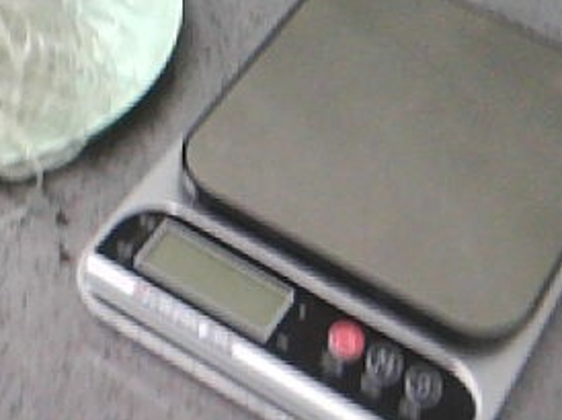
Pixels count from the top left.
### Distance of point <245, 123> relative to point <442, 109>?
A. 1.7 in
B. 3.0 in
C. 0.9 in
B. 3.0 in

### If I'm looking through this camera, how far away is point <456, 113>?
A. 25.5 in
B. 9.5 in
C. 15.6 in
C. 15.6 in

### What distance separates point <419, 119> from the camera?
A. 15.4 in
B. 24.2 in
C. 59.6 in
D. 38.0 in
A. 15.4 in

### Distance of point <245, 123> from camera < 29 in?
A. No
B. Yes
B. Yes

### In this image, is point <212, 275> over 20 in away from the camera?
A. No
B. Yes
A. No

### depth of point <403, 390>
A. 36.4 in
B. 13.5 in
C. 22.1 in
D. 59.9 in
B. 13.5 in

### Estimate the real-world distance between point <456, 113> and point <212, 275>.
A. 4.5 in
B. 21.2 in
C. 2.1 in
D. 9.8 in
A. 4.5 in

